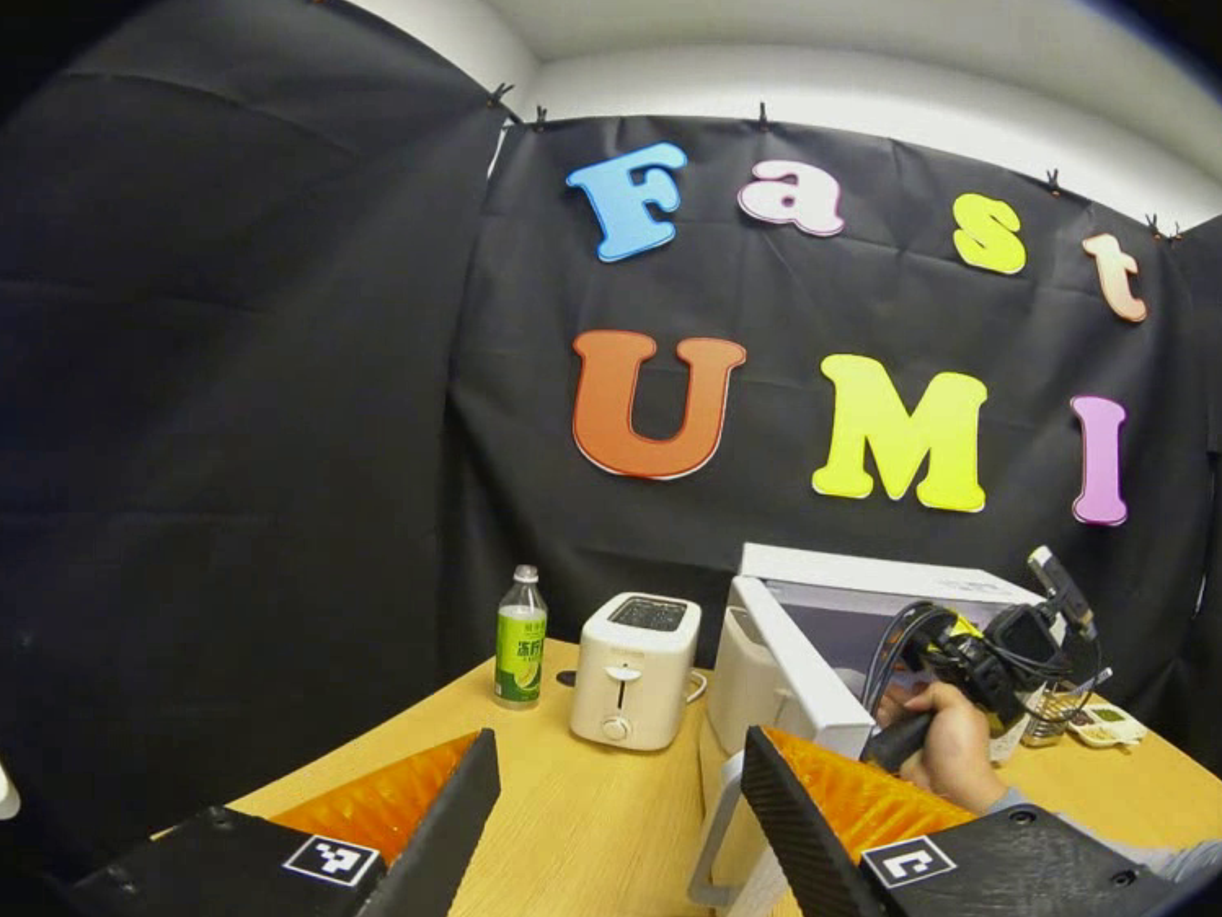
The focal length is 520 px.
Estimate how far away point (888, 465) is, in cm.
90.3
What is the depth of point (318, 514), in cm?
76.3
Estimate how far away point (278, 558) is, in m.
0.70
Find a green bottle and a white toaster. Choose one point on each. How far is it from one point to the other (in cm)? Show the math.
Green bottle: at (522, 611), depth ≈ 61.9 cm
White toaster: at (638, 635), depth ≈ 56.2 cm
Offset across the image ≈ 14.3 cm
Depth offset = 61.9 − 56.2 = 5.7 cm
Total distance = √(offset across the image² + depth offset²) = √(14.3² + 5.7²) = 15.4 cm
